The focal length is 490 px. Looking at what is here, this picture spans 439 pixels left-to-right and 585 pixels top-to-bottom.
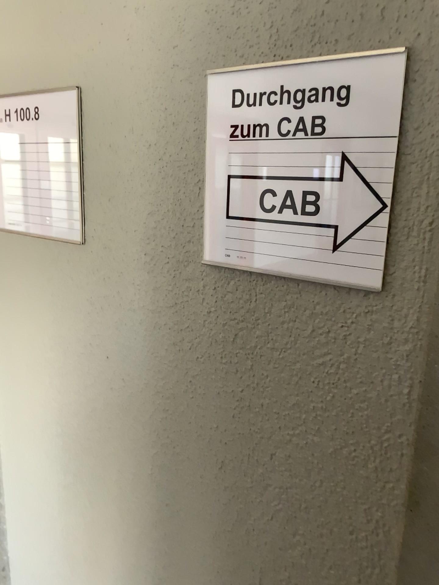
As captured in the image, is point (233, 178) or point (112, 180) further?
point (112, 180)

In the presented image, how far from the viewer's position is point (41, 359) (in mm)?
824

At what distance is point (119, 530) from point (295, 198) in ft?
1.94

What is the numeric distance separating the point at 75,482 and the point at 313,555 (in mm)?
438

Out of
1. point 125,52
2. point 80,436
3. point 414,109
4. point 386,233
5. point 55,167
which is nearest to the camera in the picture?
point 414,109

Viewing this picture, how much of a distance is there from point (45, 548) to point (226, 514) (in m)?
0.48

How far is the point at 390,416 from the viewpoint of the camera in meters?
0.48

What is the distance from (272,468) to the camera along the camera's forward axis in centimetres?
58

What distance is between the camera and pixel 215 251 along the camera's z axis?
575 millimetres

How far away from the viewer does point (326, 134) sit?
474 mm

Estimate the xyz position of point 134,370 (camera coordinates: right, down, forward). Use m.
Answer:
(-0.12, 0.12, 0.69)

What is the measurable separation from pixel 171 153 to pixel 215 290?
6.9 inches

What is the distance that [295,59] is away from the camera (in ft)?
1.58

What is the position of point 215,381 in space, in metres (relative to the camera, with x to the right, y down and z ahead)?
(0.00, 0.12, 0.61)

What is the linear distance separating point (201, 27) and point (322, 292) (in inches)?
12.7

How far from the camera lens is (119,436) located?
73 centimetres

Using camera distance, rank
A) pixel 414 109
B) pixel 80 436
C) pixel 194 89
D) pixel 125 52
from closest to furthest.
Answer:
pixel 414 109 < pixel 194 89 < pixel 125 52 < pixel 80 436

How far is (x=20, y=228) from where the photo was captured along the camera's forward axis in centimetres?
80

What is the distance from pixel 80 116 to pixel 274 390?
45 cm

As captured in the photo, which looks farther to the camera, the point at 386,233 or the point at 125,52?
the point at 125,52

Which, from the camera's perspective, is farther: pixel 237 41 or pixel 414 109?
pixel 237 41

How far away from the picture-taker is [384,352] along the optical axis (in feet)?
1.56

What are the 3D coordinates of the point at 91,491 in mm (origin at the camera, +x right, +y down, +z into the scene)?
(-207, 334, 797)
